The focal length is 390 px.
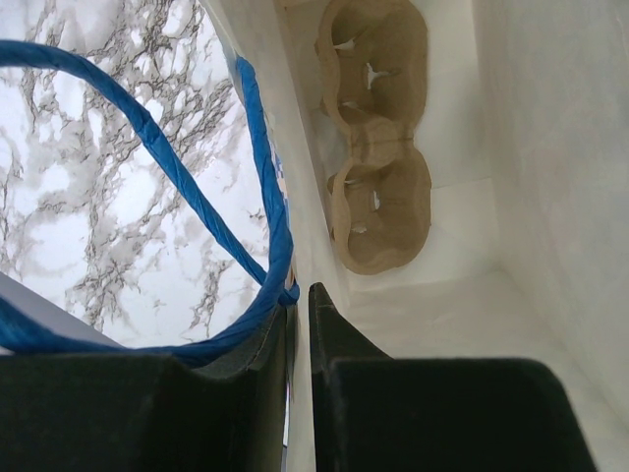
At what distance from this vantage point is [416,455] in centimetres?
2.9

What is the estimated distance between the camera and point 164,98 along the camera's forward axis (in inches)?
15.20

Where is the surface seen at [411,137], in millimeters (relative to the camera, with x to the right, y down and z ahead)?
(81, -89, 332)

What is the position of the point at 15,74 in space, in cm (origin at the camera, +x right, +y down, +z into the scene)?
(-32.6, -18.0, 41.2)

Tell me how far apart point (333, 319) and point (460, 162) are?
29.0 cm

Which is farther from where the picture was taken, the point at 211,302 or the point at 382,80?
the point at 211,302

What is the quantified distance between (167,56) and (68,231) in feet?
0.797

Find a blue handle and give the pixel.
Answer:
(262, 167)

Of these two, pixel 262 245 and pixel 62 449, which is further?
pixel 262 245

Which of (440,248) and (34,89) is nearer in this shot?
(440,248)

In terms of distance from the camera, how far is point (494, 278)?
363 millimetres

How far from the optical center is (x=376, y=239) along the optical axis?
1.118ft

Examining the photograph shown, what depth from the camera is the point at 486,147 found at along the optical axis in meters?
0.339

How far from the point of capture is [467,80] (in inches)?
12.85

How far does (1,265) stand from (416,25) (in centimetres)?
56.5

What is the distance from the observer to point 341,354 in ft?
0.259

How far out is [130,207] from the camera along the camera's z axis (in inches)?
16.97
